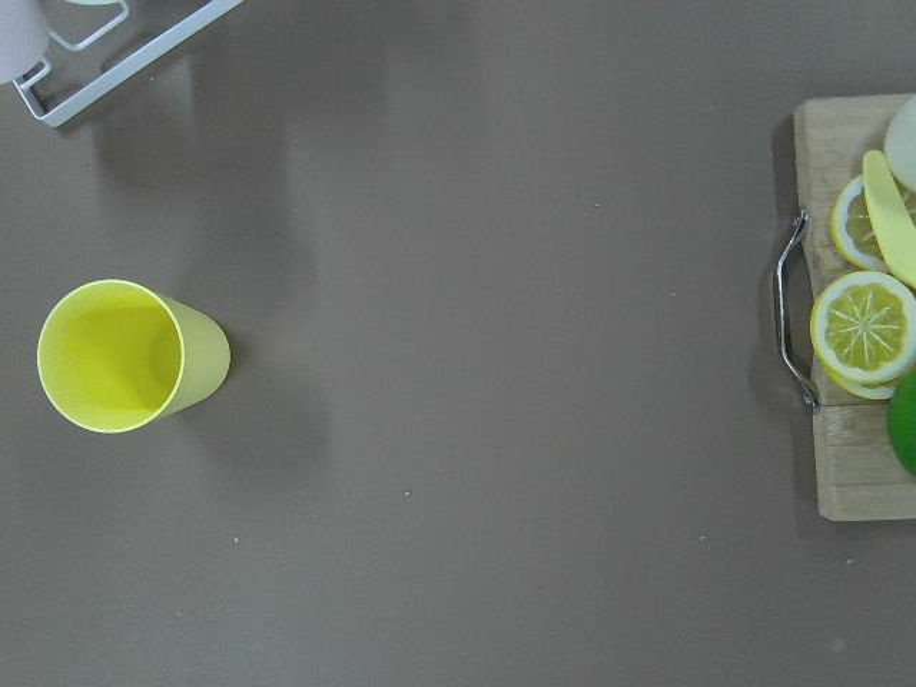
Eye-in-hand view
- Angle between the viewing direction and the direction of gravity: 4°
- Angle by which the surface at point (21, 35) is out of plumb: 3°
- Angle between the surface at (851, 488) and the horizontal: 1°
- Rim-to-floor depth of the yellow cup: 79 millimeters
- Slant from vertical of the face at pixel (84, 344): 7°
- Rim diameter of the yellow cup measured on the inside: 70 millimeters
